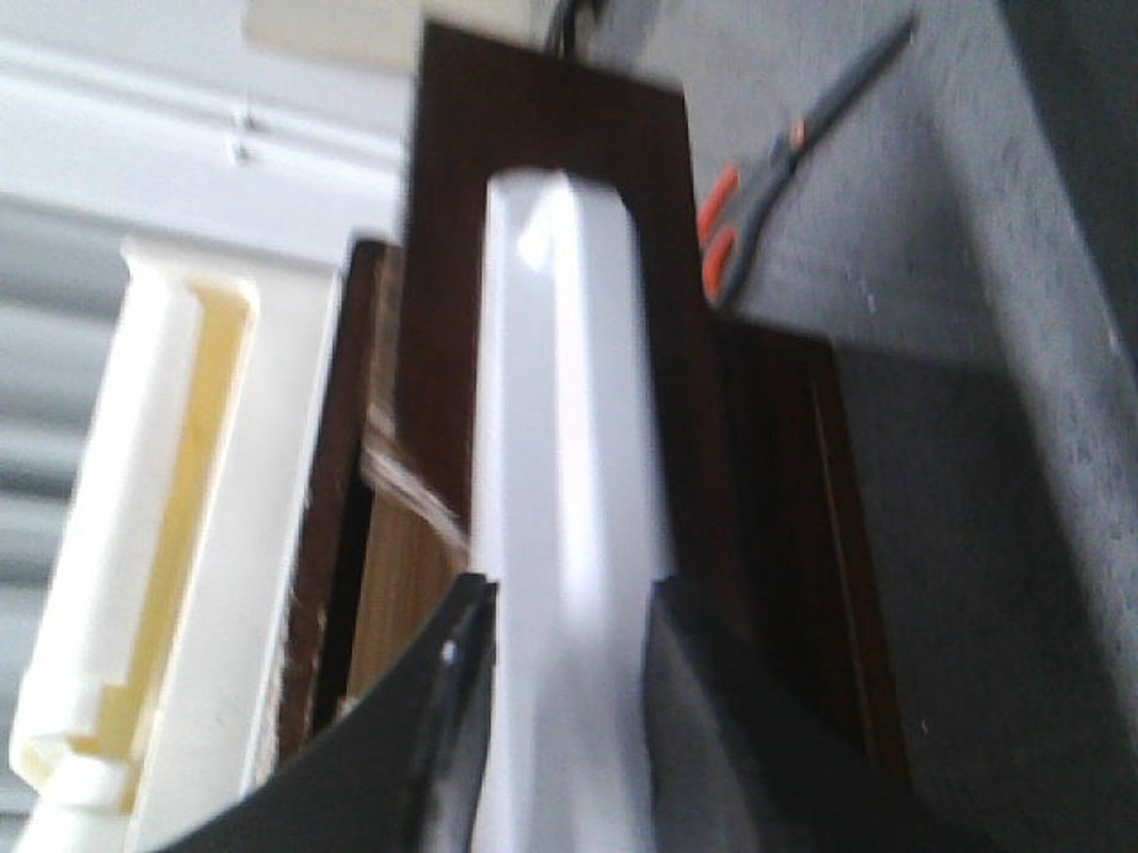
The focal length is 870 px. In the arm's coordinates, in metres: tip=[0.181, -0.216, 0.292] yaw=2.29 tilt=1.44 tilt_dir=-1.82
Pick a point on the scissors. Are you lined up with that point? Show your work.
Scissors: pixel (737, 208)
Where the gripper would land if it went straight down: (566, 640)
Gap right in the picture ~ -0.198 m (measured parallel to the ground, though from here the point appears right of the landing spot)
Gap up in the picture ~ 0.321 m
Picture right, in the arm's axes = (cos(yaw), sin(yaw)) = (cos(2.29), sin(2.29)) = (-0.659, 0.752)
Picture up, in the arm's axes = (-sin(yaw), cos(yaw)) = (-0.752, -0.659)
Move = gap right * picture right + gap up * picture up = -0.198 * (-0.659, 0.752) + 0.321 * (-0.752, -0.659) = (-0.111, -0.360) m
New position = tip + move = (0.181, -0.216) + (-0.111, -0.360) = (0.070, -0.576) m
Length of the move = sqrt((-0.111)**2 + (-0.360)**2) = 0.377 m
Lined up (within 0.02 m)? 0.377 >= 0.02, so no
